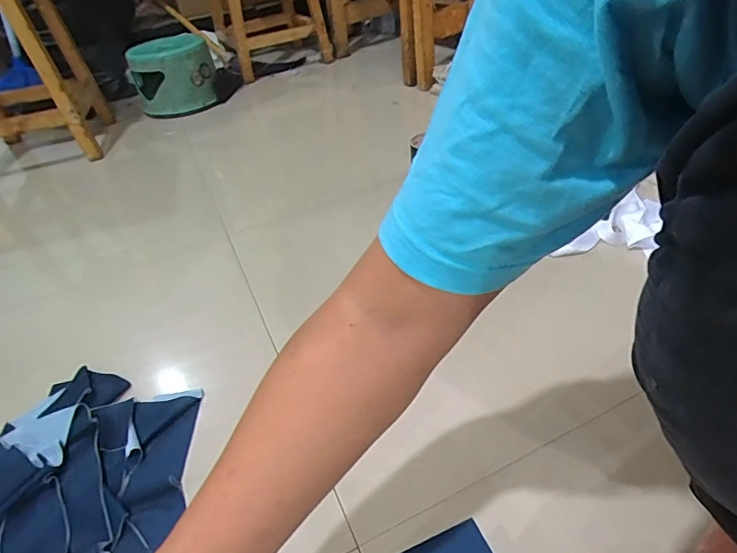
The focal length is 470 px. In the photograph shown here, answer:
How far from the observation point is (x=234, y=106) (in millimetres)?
1333

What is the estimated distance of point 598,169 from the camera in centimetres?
21.8

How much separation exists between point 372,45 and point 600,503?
1.766m

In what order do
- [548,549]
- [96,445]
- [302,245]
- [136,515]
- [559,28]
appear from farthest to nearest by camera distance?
[302,245], [96,445], [136,515], [548,549], [559,28]

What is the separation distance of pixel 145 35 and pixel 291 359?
145.2cm

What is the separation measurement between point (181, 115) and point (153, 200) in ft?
1.056

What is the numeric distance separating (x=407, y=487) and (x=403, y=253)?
29.5cm

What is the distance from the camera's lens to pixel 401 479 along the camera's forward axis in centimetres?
46.8

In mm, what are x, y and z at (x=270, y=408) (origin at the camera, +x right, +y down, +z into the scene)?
(-62, 84, 294)

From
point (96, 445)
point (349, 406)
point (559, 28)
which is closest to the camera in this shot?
point (559, 28)

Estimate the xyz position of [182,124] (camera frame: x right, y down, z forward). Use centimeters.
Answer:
(-49.9, -40.7, 125.0)

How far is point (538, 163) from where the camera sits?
21.2 centimetres

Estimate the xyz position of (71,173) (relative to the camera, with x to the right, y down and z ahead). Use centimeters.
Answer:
(-69.9, -24.2, 109.6)

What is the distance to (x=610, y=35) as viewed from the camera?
170mm

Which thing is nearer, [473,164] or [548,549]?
[473,164]

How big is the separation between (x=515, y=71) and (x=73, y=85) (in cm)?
125.2

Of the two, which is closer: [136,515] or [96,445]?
[136,515]

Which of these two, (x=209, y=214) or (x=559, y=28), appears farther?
(x=209, y=214)

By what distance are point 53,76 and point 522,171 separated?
44.01 inches

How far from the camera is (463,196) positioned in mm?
232

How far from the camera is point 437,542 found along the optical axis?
41.7cm

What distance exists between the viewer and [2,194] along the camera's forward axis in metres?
1.066

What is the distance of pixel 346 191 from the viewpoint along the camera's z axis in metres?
0.935
